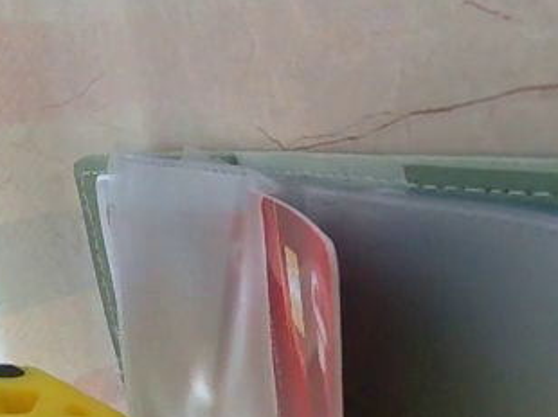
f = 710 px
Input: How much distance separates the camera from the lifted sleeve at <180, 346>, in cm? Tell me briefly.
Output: Approximately 14.6 cm.
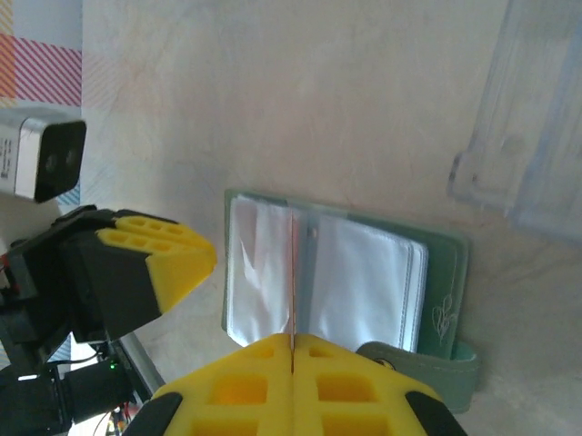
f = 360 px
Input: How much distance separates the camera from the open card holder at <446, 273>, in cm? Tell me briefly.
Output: Approximately 14.3 cm.
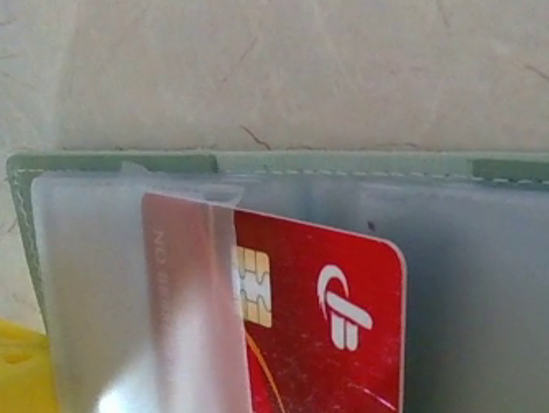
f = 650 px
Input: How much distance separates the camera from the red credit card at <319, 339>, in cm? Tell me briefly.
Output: Approximately 8.4 cm.
